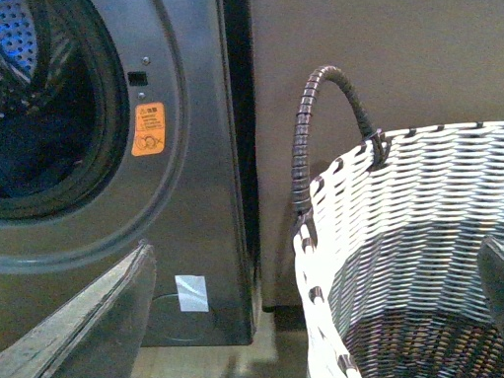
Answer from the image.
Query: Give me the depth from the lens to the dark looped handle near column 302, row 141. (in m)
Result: The camera is 0.244 m from the dark looped handle near column 302, row 141.
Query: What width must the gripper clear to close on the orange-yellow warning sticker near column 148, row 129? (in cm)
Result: Best guess: 3.4 cm.
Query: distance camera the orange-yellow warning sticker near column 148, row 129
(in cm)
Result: Roughly 42.7 cm from the viewpoint.
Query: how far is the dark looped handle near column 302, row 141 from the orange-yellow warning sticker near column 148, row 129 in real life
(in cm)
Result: approx 24.0 cm
